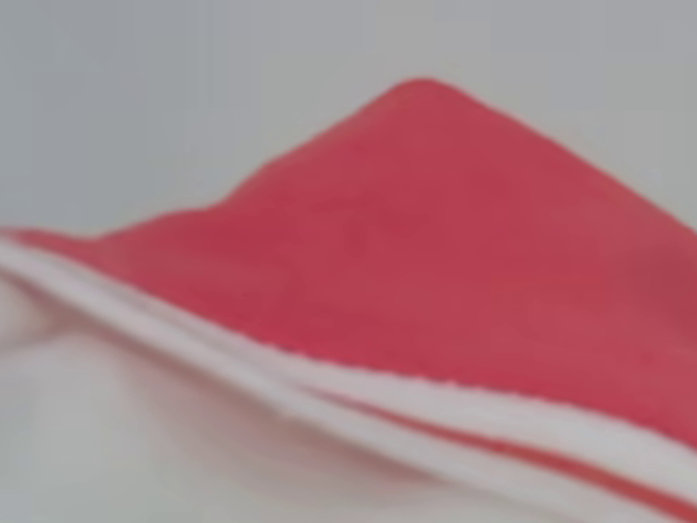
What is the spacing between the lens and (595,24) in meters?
0.446

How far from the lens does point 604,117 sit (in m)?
0.466

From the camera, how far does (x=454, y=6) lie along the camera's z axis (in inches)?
18.44

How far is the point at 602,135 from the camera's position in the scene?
47.1 cm
